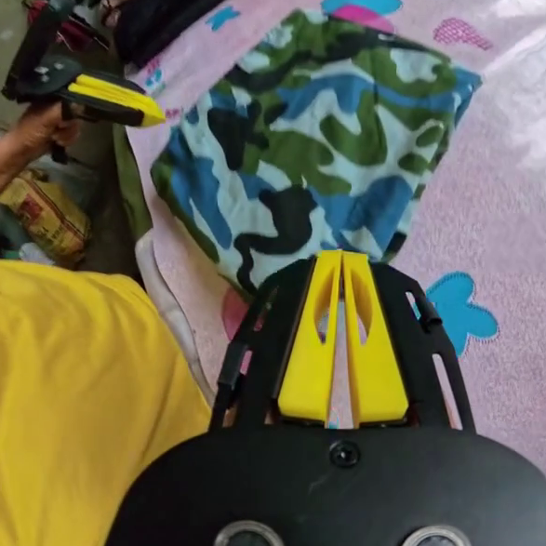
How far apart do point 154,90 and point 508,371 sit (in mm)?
709

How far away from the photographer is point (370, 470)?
4.2cm

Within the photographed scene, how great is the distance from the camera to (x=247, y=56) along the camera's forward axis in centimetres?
26.9

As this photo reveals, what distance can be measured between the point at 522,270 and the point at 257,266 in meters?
0.265

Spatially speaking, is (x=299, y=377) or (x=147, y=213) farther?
(x=147, y=213)

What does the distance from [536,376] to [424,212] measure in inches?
8.64

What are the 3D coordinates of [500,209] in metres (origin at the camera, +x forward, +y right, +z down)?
(0.189, 0.224, -0.061)

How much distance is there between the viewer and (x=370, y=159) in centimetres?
21.0

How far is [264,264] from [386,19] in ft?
1.347

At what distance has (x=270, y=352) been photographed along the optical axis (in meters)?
0.076

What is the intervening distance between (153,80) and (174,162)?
32.4cm

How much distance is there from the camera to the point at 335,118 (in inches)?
8.79

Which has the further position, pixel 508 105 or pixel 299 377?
pixel 508 105

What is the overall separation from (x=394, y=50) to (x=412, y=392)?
0.322m

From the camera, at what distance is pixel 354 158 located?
21.7 cm

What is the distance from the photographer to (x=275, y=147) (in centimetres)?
24.7

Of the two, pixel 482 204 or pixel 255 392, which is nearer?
pixel 255 392

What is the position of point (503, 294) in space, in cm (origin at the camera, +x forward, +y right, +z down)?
(19.0, 22.2, 2.6)

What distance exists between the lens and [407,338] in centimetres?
7.1

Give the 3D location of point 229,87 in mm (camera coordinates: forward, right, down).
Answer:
(276, -65, -223)

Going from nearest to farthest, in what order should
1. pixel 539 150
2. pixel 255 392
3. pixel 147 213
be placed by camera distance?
pixel 255 392, pixel 539 150, pixel 147 213

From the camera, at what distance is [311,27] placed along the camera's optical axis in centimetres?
23.8

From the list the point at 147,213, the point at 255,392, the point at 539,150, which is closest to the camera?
the point at 255,392
